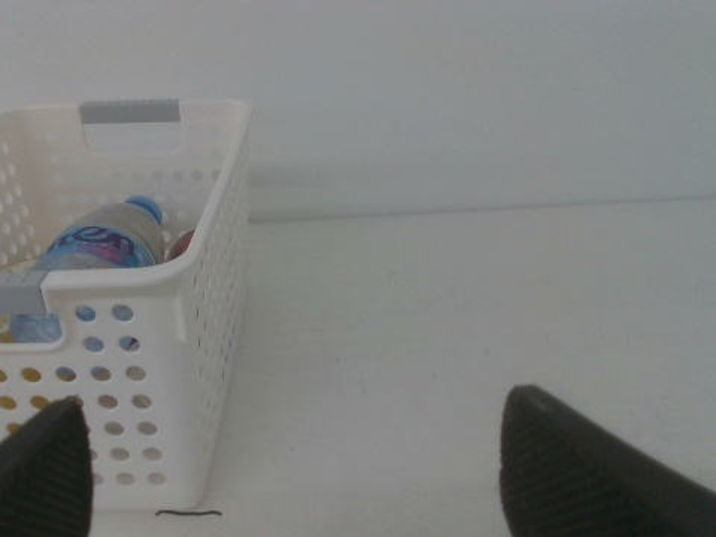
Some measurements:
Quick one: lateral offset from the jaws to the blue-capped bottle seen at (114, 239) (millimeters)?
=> 92 mm to the left
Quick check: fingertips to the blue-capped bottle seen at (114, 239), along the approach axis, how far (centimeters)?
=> 25.3 cm
